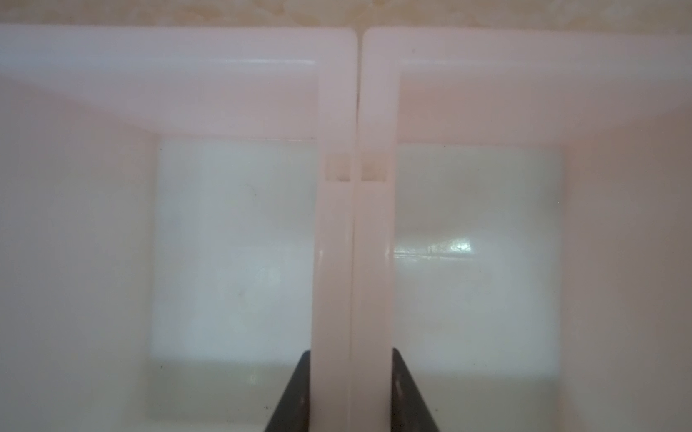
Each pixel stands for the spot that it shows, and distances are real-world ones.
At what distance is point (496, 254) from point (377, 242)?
10.3 centimetres

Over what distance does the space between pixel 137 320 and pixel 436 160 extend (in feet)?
0.59

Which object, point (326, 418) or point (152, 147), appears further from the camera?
point (152, 147)

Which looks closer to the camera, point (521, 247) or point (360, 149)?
point (360, 149)

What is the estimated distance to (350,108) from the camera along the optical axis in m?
0.08

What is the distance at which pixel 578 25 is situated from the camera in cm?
14.7

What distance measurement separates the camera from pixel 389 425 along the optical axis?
7.7cm

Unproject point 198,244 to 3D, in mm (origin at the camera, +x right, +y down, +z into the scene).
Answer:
(-82, 14, 157)

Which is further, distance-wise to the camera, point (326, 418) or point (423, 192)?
point (423, 192)

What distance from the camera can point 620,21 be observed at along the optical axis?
0.479ft

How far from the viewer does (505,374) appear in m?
0.15

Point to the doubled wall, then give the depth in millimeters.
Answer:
(353,226), 78 millimeters

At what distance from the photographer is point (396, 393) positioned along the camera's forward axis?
0.243 feet

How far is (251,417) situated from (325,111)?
15.7cm

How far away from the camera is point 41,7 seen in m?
0.16

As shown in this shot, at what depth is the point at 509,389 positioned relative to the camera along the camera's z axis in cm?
15.1

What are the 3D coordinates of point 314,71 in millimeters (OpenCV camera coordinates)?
(-9, -40, 82)

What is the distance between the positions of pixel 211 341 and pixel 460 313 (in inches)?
5.35
